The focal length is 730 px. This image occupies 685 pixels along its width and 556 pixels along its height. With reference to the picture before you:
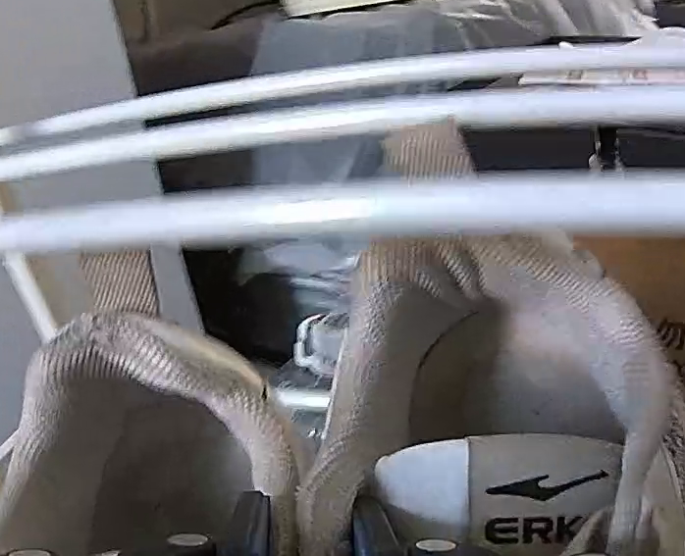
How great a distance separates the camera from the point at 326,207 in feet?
0.446

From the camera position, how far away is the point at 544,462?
0.415 feet

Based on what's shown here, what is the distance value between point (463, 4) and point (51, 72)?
1.206 ft

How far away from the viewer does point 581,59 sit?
0.242 metres

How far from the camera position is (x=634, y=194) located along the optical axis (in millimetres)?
113

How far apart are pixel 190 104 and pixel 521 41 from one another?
48.7 cm

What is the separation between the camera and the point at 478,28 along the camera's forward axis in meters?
0.633

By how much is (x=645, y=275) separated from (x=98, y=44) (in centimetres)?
48.0

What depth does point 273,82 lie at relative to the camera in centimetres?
29.2

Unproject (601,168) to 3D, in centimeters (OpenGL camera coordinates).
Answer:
(16.9, 7.3, -45.1)

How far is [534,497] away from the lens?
4.91 inches

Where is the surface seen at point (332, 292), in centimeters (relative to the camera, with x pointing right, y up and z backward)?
(-1.1, -1.5, -75.6)

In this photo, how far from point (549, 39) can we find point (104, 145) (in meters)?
0.615

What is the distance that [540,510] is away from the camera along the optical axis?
0.407 ft

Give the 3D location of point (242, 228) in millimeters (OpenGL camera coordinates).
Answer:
(-20, 10, -143)

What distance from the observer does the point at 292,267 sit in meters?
0.761
